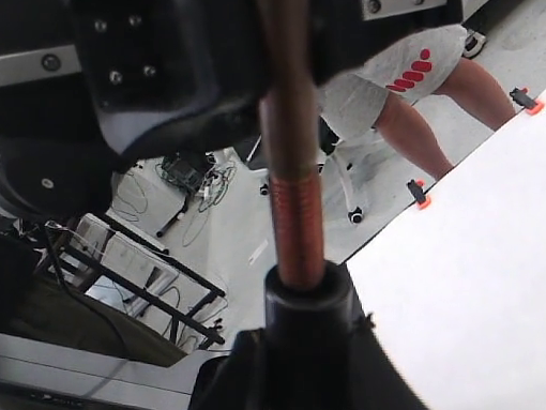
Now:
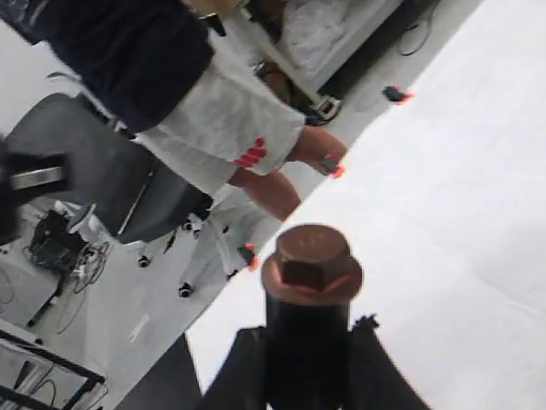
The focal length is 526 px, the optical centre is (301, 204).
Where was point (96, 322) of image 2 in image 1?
[218, 241]
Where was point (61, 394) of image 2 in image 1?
[185, 301]
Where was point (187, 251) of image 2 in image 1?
hidden
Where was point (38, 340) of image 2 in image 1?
[165, 250]
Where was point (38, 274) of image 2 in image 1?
[167, 190]
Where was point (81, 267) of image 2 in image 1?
[206, 188]
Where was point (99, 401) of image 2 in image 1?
[218, 313]
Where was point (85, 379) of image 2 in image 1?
[207, 291]
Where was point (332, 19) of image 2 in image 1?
out of view
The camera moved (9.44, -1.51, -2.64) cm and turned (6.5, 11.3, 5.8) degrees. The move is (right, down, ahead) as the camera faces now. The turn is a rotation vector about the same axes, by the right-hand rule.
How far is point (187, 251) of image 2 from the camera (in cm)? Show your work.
In image 1: hidden, so can't triangulate
Estimated depth ~ 276.7 cm
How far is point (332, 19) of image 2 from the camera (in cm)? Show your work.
In image 1: out of view, so can't triangulate
Estimated depth ~ 254.7 cm
